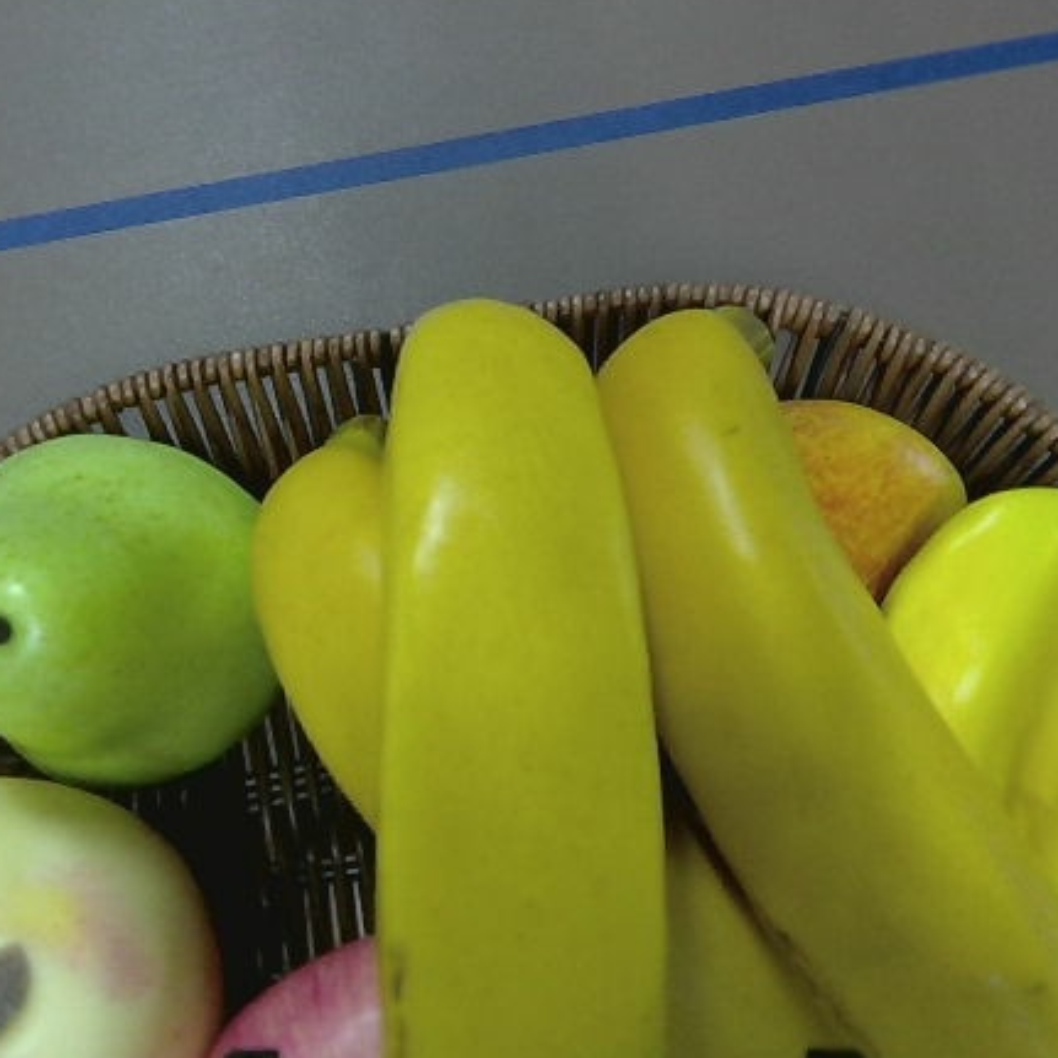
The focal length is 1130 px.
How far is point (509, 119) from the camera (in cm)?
33.4
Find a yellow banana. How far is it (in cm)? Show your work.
Pixel: (857, 826)
Edges: (702, 812), (919, 685)
Size in pixels = sqrt((919 - 702)^2 + (812 - 685)^2) = 251 px
True size ≈ 3.7 cm
Depth = focal length * true size / size in pixels = 1130 * 3.7 / 251 = 16.7 cm
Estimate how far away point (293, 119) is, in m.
0.337
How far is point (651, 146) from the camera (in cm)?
32.9
